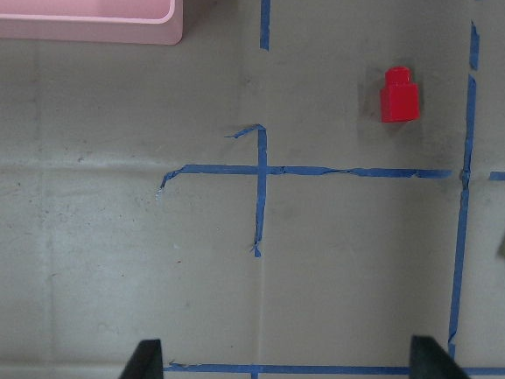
**How far ahead along the tool axis is the red block @ 398,94 from the TCP?
A) 1344 millimetres
B) 2885 millimetres
C) 626 millimetres
D) 292 millimetres**
D

**L/R offset to the red block @ 398,94 from the tips?
A) 142 millimetres right
B) 142 millimetres left**
A

**wrist camera vertical offset from the gripper's centerline to the red block @ 398,94
A) 139 millimetres down
B) 139 millimetres up**
B

